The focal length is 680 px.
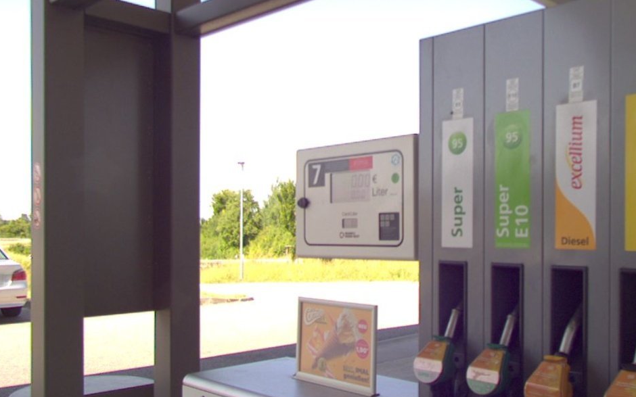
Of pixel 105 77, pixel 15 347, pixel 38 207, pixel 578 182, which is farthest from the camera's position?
pixel 15 347

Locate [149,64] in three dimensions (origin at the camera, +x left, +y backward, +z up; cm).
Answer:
(96, -393, 74)

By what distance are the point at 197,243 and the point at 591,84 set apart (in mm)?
2743

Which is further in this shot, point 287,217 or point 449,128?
point 287,217

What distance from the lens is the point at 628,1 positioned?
1326 mm

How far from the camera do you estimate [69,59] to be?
11.1ft

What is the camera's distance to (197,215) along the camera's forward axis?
152 inches

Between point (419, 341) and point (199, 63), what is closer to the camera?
point (199, 63)

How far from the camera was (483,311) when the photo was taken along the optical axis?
45.0 feet

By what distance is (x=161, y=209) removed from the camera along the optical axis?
3867 mm

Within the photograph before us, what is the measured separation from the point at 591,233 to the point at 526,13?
24.8 inches

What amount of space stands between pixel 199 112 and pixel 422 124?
2268mm

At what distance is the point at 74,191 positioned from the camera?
3394 millimetres

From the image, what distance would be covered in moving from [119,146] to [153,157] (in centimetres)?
20

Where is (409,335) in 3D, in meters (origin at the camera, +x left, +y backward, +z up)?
(-1.35, -9.90, -1.99)

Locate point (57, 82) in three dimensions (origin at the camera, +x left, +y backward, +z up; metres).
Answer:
(1.26, -3.35, 0.54)

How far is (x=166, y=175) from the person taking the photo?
3.85 meters

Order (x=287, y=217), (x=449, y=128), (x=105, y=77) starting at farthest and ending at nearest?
(x=105, y=77) → (x=287, y=217) → (x=449, y=128)

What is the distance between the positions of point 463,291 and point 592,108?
1827 centimetres

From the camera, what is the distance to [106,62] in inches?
149

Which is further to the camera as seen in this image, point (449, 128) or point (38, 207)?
point (38, 207)

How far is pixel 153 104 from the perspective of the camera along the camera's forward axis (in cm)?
392

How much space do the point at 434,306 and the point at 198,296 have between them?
11558 millimetres
